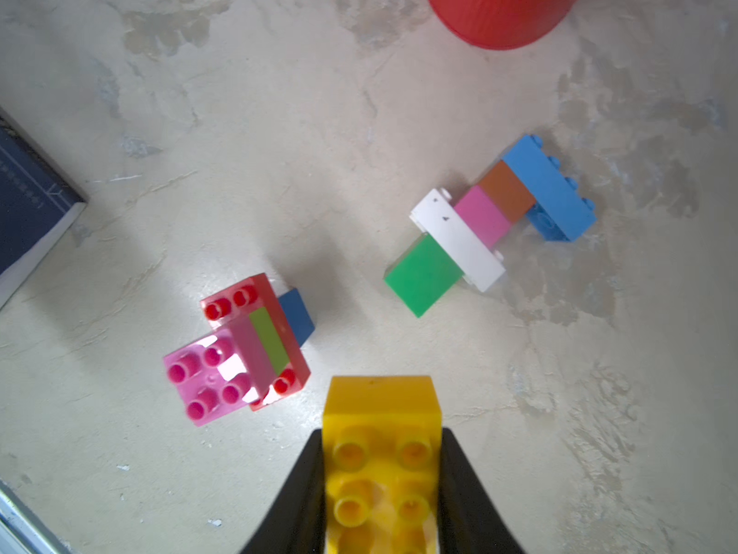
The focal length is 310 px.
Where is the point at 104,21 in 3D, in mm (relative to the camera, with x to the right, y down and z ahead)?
(-175, -158, 214)

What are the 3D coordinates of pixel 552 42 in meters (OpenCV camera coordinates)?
(0.122, -0.145, 0.199)

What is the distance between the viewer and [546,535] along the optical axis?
23.9 cm

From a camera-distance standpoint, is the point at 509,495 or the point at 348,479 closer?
the point at 348,479

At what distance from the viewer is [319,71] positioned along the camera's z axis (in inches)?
8.24

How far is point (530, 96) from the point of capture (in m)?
0.203

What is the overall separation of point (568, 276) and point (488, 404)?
4.10 inches

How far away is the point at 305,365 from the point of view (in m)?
0.186

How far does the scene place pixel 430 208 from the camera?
18.3cm

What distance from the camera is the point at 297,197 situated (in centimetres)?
22.0

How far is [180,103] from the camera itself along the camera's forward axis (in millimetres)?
217

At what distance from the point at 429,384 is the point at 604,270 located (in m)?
0.197

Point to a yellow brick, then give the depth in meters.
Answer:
[379, 412], 0.080 meters

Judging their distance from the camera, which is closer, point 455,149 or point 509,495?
point 455,149

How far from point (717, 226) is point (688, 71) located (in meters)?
0.101

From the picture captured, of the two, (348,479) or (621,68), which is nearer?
(348,479)

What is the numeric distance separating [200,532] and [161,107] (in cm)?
30.0

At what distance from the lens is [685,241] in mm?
208
